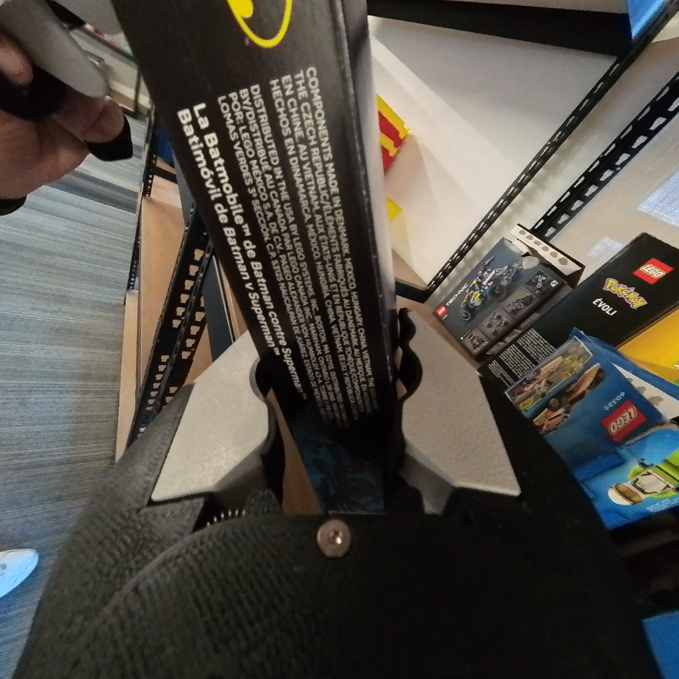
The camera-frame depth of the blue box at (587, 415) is 7.1 inches.
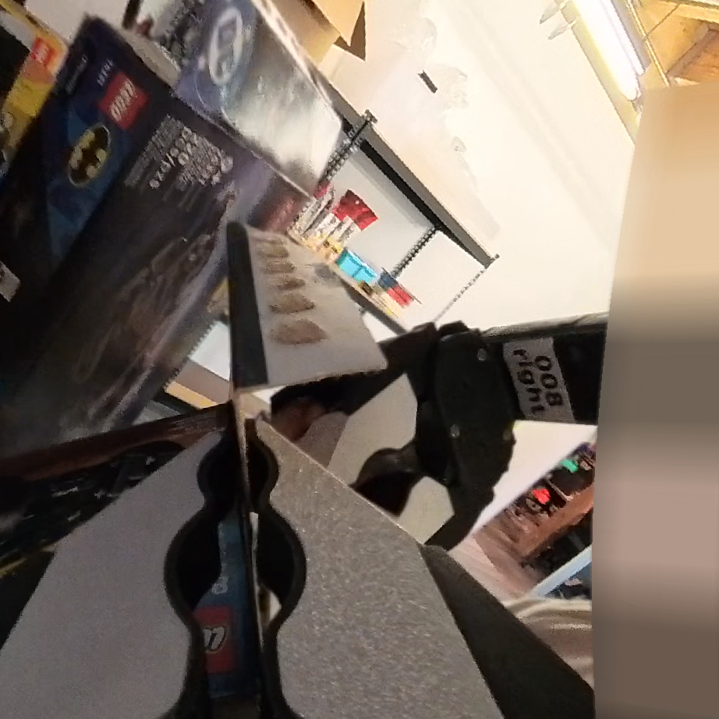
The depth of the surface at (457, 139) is 165.4 inches.
